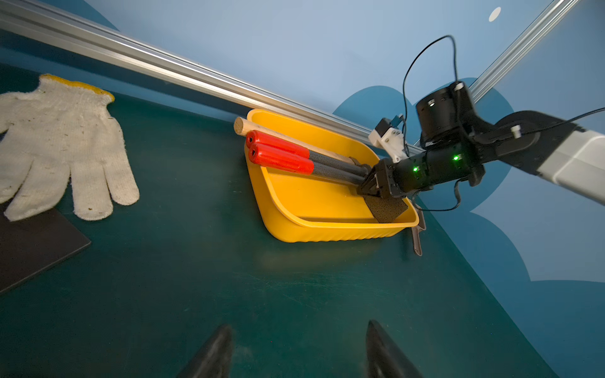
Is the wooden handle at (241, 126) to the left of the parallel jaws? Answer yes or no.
Yes.
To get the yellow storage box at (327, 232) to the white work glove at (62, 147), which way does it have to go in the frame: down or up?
up
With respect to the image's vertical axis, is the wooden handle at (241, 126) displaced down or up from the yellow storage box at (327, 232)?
up
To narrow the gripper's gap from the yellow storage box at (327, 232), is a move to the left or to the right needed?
right
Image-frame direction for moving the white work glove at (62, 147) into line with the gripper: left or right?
right
